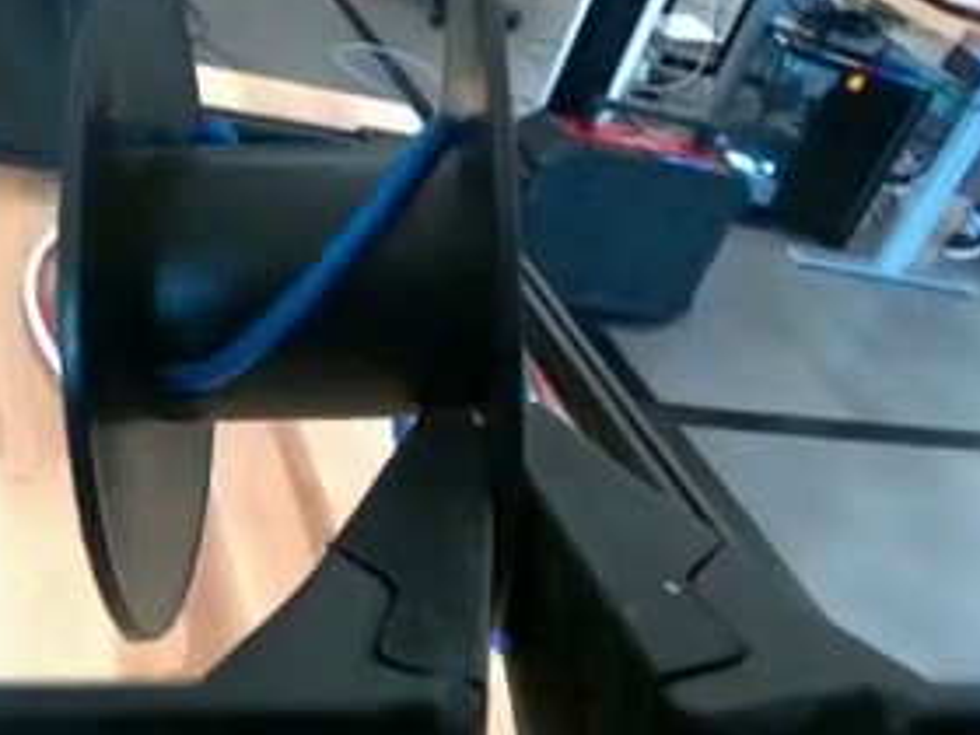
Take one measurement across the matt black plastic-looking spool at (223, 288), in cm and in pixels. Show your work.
Real size ≈ 4.2 cm
Edge pixels: (61, 288), (516, 288)
Size in the image = 516 - 61 = 455 px
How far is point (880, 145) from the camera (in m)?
3.12
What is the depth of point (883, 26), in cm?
332.5
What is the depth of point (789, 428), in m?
2.24
